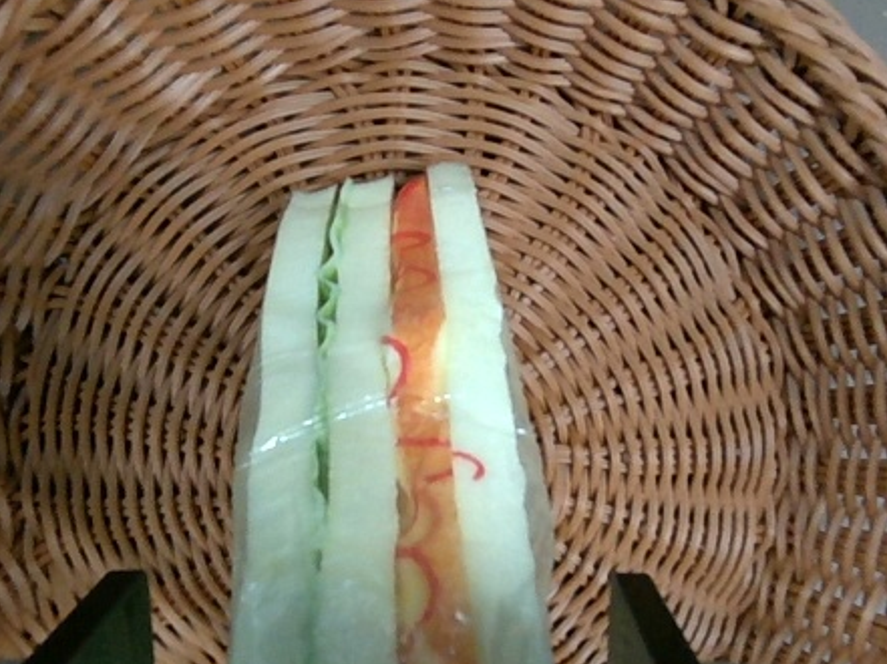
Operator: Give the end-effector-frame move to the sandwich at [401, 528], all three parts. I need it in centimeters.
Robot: right: 0.5 cm, up: 2.5 cm, back: 3.0 cm
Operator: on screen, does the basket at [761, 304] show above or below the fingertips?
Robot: above
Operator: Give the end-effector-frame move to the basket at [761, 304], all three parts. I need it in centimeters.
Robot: right: 10.3 cm, up: 5.0 cm, forward: 6.8 cm
